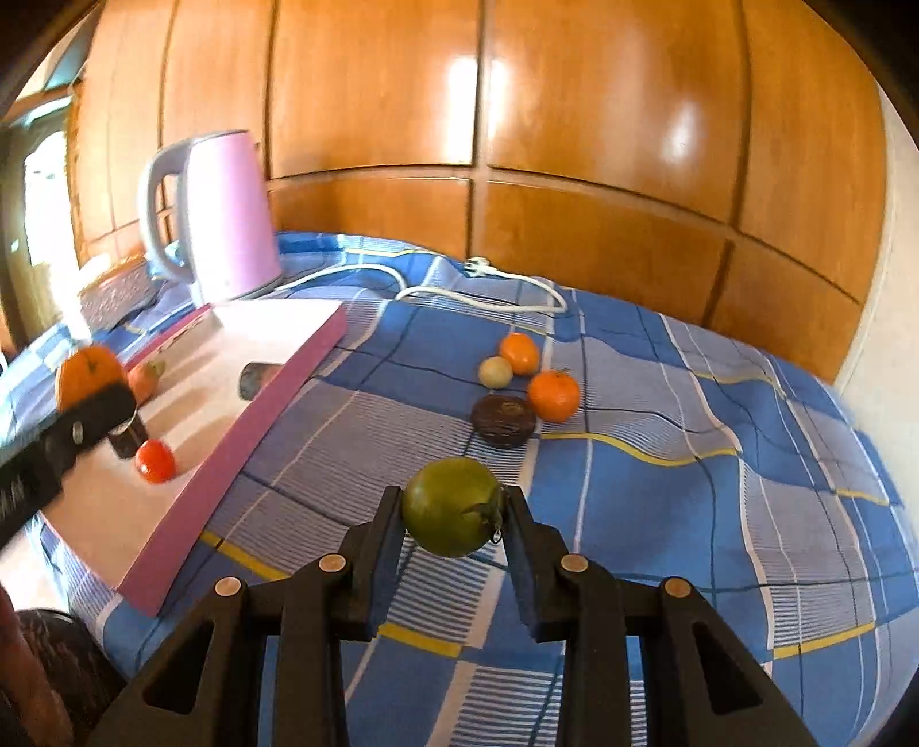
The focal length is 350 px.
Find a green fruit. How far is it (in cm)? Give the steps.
Position in the image: (454, 501)
Edges: (414, 538), (491, 473)
Apparent span = sqrt((491 - 414)^2 + (538 - 473)^2) = 101 px
Physical span ≈ 3.2 cm
Distance from the camera = focal length * physical span / apparent span = 350 * 3.2 / 101 = 11.1 cm
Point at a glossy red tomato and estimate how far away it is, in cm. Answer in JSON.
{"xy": [154, 460], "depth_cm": 15.5}
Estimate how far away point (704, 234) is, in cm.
36.9
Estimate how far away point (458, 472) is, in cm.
10.7
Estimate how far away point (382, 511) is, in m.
0.102
